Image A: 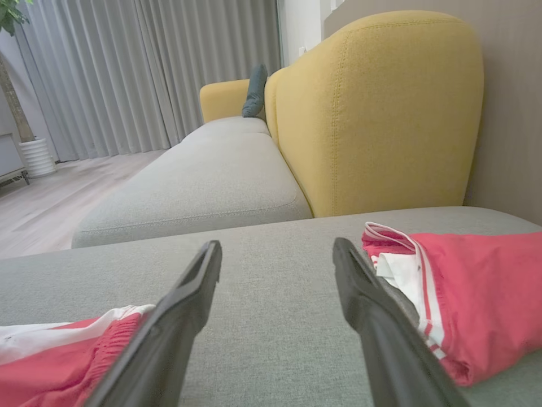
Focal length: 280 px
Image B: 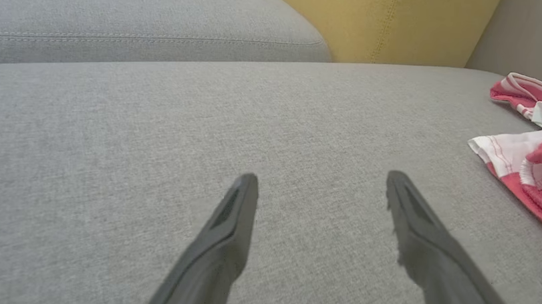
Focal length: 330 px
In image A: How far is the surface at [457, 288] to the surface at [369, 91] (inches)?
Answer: 14.7 in.
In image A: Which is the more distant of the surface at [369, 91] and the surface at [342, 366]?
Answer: The surface at [369, 91].
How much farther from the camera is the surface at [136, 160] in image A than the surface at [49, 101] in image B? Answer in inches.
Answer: 116.8 in.
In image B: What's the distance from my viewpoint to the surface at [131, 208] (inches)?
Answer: 6.5 in.
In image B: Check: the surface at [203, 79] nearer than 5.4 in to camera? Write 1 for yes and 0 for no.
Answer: 0
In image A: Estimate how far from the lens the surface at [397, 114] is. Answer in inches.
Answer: 19.5 in.
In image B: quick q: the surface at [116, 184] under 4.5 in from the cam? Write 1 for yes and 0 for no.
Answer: 0
